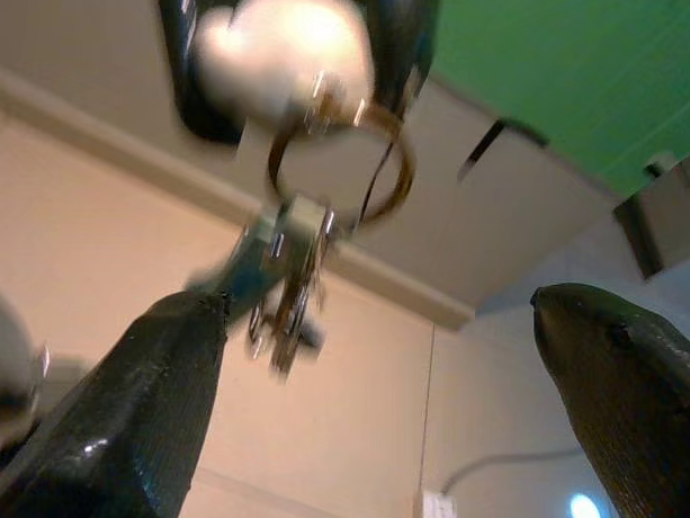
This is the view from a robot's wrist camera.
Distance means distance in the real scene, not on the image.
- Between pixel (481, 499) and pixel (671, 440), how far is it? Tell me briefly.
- Straight-line distance, pixel (671, 440) to pixel (481, 499): 1.027 meters.
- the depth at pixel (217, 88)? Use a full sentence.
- Seen from the camera, pixel (217, 88) lies at a depth of 0.093 meters.
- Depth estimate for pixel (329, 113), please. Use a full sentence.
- In this image, the depth of pixel (329, 113) is roughly 0.091 meters.
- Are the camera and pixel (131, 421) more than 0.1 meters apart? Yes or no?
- no
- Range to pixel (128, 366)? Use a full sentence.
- In this image, the depth of pixel (128, 366) is roughly 0.067 meters.
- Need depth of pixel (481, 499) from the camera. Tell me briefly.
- From the lens, pixel (481, 499) is about 0.942 meters away.
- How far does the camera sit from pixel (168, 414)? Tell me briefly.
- Along the camera's viewing axis, pixel (168, 414) is 0.070 meters out.
